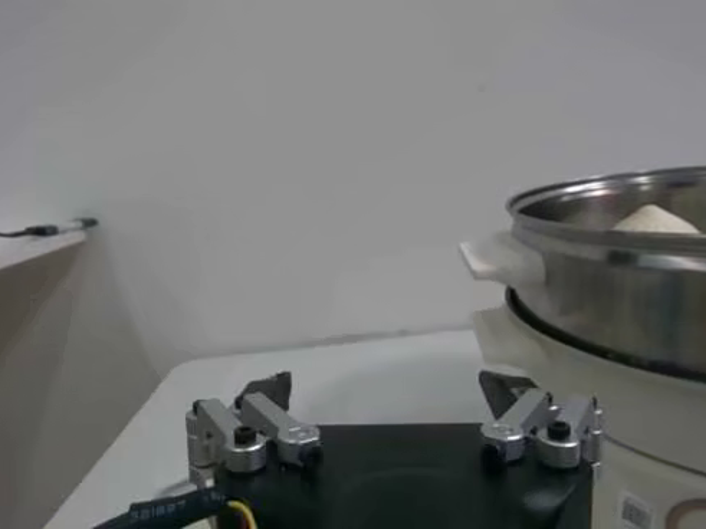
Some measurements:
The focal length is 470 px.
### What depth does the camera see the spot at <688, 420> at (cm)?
around 23.4 cm

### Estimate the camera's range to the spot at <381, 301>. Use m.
around 0.684 m

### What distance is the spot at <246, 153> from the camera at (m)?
around 0.637 m

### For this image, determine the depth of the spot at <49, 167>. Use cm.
around 64.8 cm

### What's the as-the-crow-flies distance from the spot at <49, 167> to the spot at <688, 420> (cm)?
around 74.6 cm

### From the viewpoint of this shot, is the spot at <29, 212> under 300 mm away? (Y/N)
N

